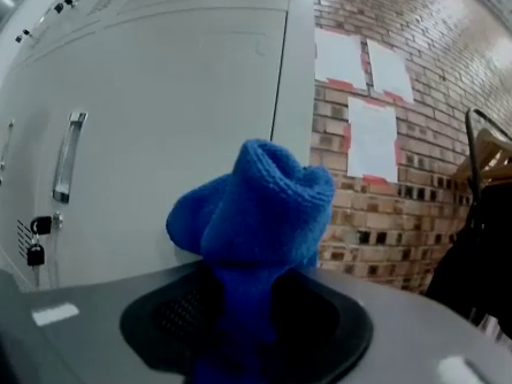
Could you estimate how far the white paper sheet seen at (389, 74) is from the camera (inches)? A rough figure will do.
23 inches
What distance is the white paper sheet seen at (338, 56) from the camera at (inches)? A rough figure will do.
24 inches
